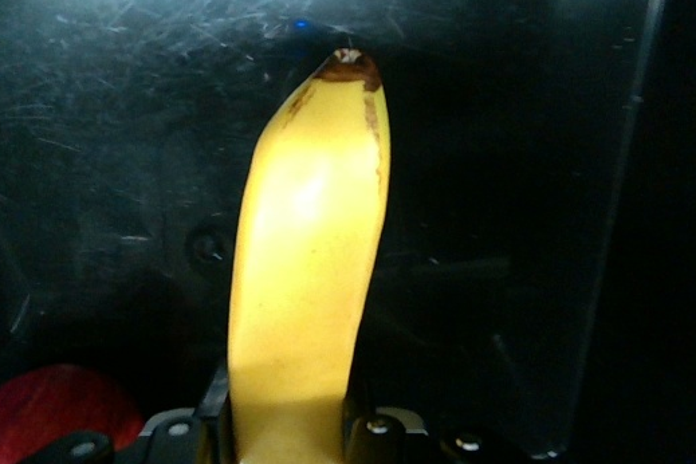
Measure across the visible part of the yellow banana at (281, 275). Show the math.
Physical size ≈ 3.2 cm
Edges: (233, 268), (368, 290)
Size in pixels = √((368 − 233)² + (290 − 268)²) = 137 px
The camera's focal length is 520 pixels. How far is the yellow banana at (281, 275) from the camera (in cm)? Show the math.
Distance = focal length × physical size ÷ size in pixels = 520 × 3.2 ÷ 137 = 12.1 cm
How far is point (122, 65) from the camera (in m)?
0.167
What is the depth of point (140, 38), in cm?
16.4
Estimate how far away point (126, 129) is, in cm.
17.5
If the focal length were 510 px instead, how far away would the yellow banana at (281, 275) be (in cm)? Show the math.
Distance = focal length × physical size ÷ size in pixels = 510 × 3.2 ÷ 137 = 11.9 cm
